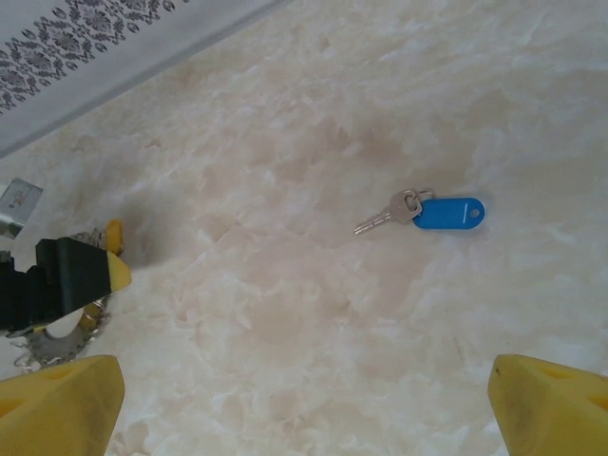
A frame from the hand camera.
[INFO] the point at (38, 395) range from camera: 7cm
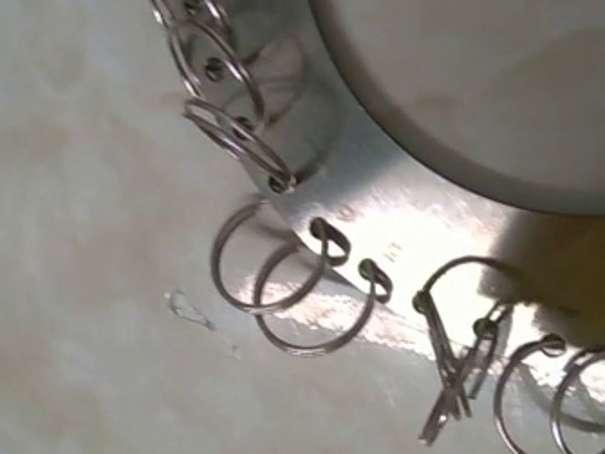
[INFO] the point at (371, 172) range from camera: 12cm
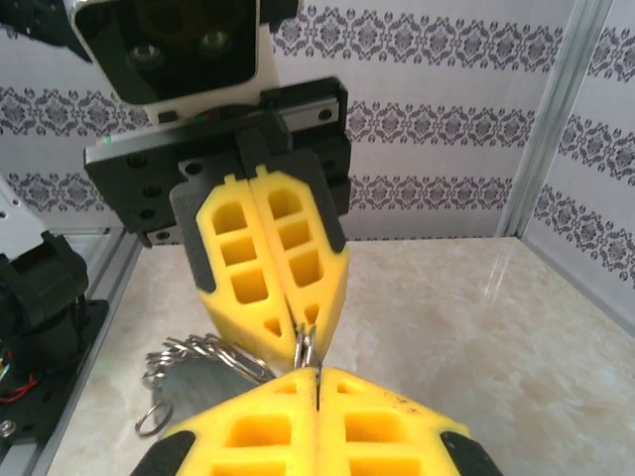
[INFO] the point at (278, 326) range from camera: 12cm
